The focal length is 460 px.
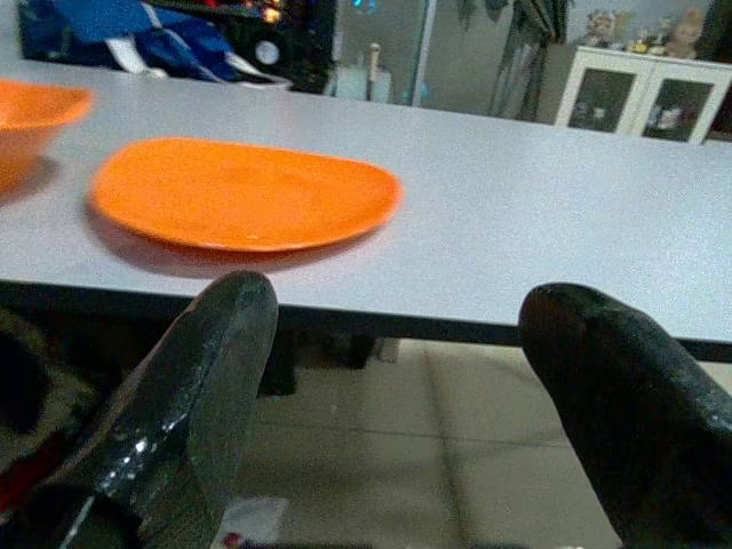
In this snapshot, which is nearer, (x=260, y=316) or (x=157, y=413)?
(x=157, y=413)

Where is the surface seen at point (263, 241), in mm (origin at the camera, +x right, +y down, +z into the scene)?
(-60, -16, 269)

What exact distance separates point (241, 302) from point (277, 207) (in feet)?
0.87

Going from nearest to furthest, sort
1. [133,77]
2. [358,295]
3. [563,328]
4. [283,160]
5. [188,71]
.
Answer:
[563,328] < [358,295] < [283,160] < [133,77] < [188,71]

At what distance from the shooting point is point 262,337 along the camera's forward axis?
89 mm

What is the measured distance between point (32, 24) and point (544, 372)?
1.13 m

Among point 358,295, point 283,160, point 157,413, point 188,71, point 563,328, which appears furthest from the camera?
point 188,71

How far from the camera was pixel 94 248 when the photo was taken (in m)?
0.26

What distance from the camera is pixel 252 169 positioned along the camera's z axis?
0.40 meters

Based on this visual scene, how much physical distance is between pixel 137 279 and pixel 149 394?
0.667ft

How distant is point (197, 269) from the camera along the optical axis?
0.26 meters

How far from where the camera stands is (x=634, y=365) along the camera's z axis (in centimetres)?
6.7

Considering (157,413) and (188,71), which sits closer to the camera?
(157,413)

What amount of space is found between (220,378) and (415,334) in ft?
0.64

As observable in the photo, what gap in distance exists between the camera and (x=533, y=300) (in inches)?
3.74

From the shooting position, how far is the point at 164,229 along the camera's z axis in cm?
26.2

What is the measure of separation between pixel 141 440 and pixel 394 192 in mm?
321

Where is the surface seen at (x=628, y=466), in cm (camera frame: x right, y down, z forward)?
(3.9, 2.9, 6.8)

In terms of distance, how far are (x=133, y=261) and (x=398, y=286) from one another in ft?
0.49

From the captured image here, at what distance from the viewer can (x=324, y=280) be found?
26.1cm

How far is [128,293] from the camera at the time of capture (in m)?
0.23

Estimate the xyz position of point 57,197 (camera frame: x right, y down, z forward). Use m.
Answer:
(-0.207, -0.048, 0.309)

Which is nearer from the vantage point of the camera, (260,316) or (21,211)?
(260,316)
